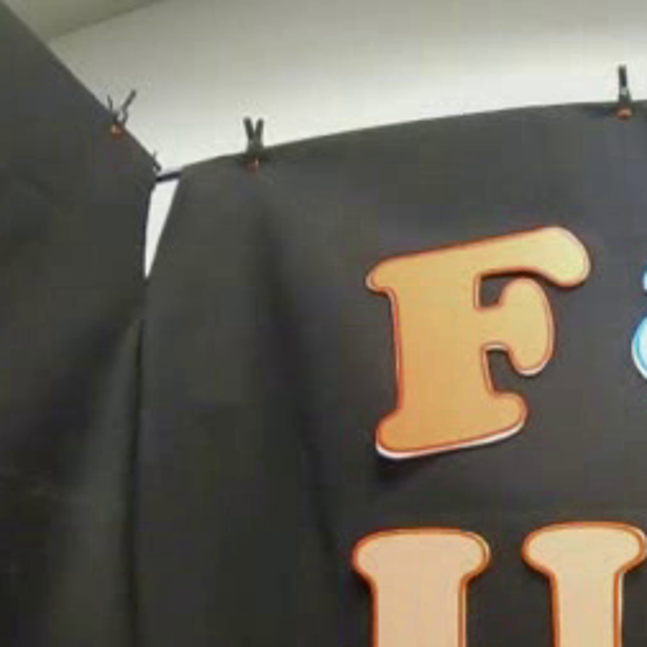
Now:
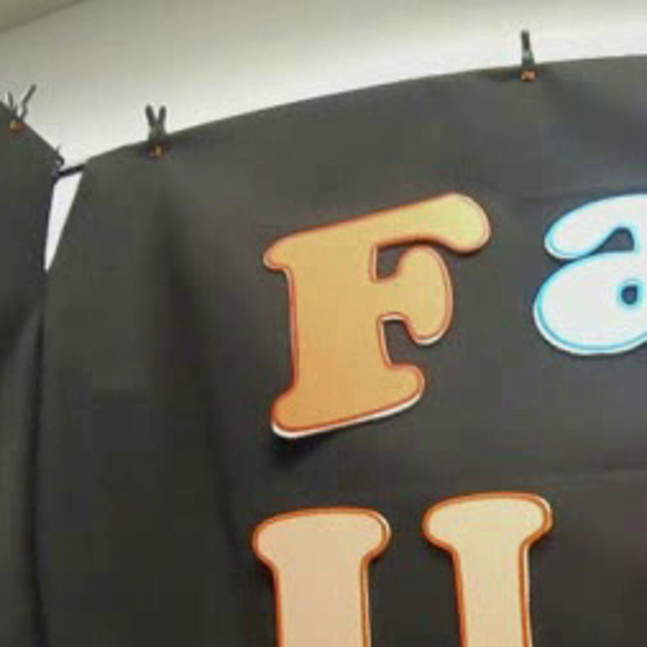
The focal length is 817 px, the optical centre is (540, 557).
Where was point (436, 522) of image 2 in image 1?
[535, 547]
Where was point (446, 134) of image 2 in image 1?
[546, 166]
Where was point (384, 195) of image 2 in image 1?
[487, 224]
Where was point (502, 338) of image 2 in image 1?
[601, 373]
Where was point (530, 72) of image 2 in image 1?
[627, 109]
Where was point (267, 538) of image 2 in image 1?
[367, 554]
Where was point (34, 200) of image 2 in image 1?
[132, 206]
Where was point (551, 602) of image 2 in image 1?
[641, 627]
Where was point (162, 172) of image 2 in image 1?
[261, 186]
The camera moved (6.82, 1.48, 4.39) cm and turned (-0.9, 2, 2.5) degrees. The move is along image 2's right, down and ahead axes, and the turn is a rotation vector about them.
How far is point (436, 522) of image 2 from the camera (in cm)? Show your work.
Match in image 1: (535, 547)
Lens distortion: small
Without the rotation = (535, 547) rotated by (0.9, -2, -2.5) degrees = (506, 535)
Shift in x = 506 - 436 = 70 px
Pixels from centre = 506 - 540 = -34 px
Depth = (focal length * move right - pixels from centre * move ahead) / shift = (817 * 6.82 - (-34) * 4.39) / 70 = (5571.94 - (-149.26)) / 70 = 5721.2 / 70 = 81.7 cm
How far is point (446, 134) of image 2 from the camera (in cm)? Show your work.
Match in image 1: (546, 166)
Lens distortion: too large to triangulate
Depth by eye: about 88.0 cm
